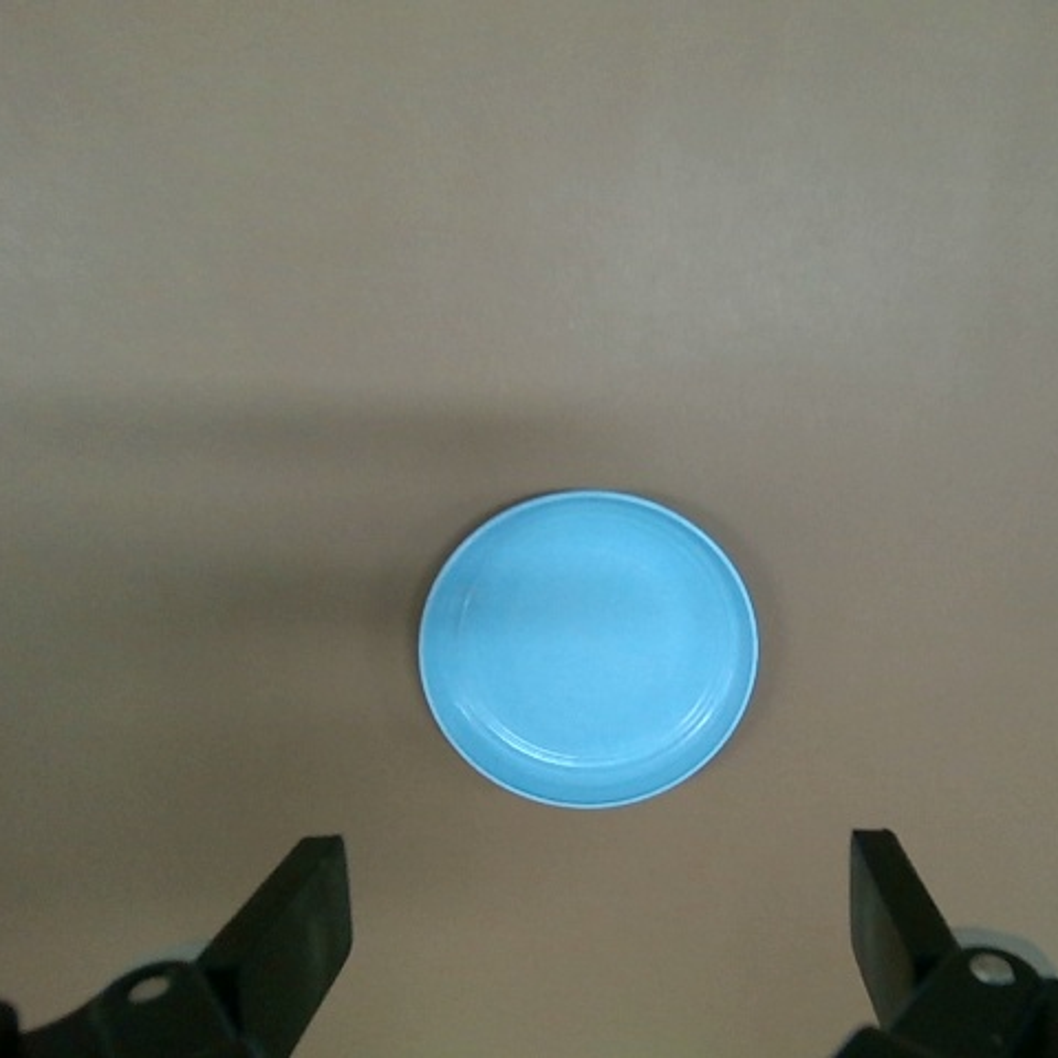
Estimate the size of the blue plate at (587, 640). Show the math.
Real size ~ 19.8 cm
Edges: (419, 650), (757, 650)
Apparent size = 757 - 419 = 338 px
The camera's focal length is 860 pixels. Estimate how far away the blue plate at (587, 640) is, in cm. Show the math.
Depth = focal length * real size / apparent size = 860 * 19.8 / 338 = 50.4 cm
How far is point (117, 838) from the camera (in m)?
0.535
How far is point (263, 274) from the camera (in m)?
0.464
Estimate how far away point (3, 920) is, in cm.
54.3
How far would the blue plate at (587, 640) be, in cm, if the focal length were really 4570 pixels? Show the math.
Depth = focal length * real size / apparent size = 4570 * 19.8 / 338 = 267.7 cm
